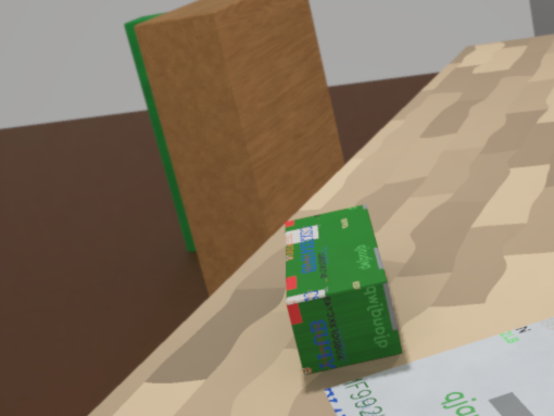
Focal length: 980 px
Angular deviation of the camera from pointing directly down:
72 deg
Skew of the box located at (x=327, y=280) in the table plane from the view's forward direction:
4 deg
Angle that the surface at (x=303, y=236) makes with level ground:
0 deg
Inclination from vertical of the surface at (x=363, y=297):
0 deg
